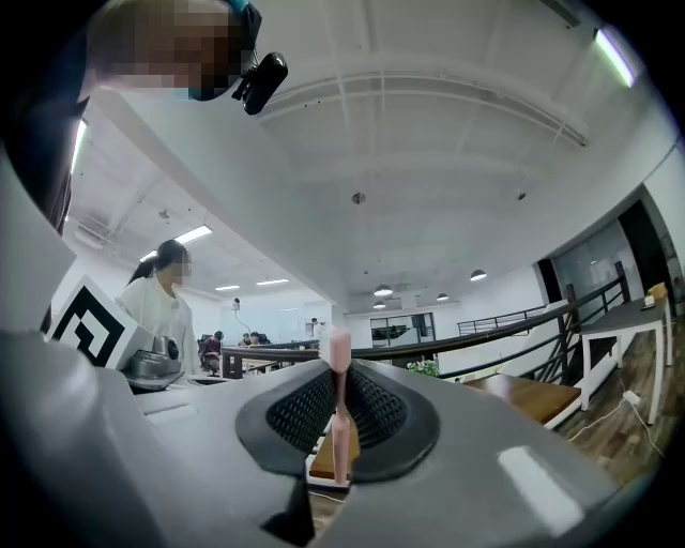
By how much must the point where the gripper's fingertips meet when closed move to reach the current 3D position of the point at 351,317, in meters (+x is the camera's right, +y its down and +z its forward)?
(0.439, 1.801, 7.037)

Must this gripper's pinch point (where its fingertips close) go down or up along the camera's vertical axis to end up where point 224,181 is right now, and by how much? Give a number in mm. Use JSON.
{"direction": "up", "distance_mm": 909}

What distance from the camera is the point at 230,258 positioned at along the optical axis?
4.46 meters

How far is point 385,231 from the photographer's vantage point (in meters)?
3.92

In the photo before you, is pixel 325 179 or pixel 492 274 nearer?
pixel 325 179

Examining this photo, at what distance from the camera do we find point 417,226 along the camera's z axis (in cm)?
375.1

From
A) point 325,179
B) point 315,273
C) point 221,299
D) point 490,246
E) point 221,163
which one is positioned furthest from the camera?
point 221,299

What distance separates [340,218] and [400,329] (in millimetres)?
5415

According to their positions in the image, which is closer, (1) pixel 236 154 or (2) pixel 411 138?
(1) pixel 236 154

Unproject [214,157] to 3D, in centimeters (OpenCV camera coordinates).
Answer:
(-109.1, -101.5, 98.6)

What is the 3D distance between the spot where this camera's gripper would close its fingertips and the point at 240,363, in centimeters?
136.3

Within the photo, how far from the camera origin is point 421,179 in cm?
250.9

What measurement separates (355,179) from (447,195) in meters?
1.98

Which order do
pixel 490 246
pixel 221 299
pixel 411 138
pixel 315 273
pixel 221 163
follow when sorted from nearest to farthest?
pixel 221 163 < pixel 411 138 < pixel 315 273 < pixel 490 246 < pixel 221 299

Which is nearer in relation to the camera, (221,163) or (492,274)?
(221,163)

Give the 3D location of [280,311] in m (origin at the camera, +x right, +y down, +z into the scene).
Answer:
(-2.237, 1.314, 5.658)

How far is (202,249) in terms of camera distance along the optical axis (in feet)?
12.64

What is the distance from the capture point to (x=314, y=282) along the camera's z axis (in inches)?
132.47

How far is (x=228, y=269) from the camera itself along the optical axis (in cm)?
504.5

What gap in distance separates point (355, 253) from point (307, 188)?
8.320 feet

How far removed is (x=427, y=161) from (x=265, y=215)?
263.3 cm

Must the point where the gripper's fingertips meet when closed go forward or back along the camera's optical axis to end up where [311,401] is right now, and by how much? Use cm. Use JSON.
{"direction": "back", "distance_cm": 3.4}

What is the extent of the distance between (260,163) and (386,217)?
2729 mm

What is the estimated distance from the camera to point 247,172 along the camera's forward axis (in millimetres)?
1435

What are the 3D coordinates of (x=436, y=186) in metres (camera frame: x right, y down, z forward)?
(1.811, -1.724, 2.630)

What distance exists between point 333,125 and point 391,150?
3.048 feet

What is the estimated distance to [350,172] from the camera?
241.1 cm
